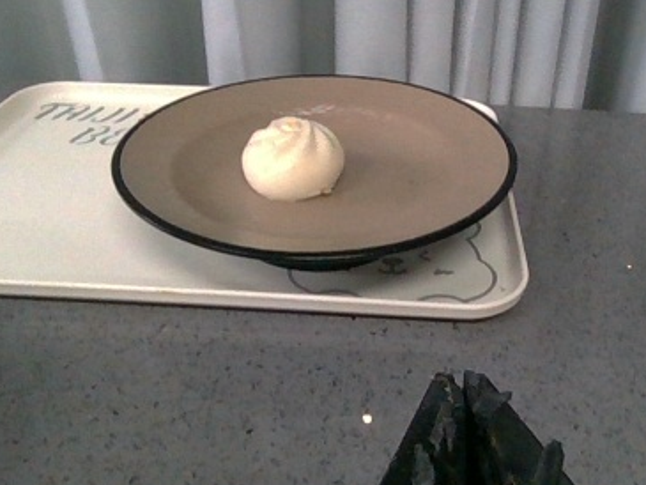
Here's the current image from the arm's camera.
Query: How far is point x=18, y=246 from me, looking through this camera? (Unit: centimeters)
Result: 42.0
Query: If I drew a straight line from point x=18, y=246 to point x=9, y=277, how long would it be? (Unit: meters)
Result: 0.031
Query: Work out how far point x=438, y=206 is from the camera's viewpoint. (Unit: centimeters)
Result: 38.1
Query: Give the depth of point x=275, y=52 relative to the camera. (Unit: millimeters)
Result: 601
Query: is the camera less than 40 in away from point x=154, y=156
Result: Yes
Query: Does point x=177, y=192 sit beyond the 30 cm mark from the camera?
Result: Yes
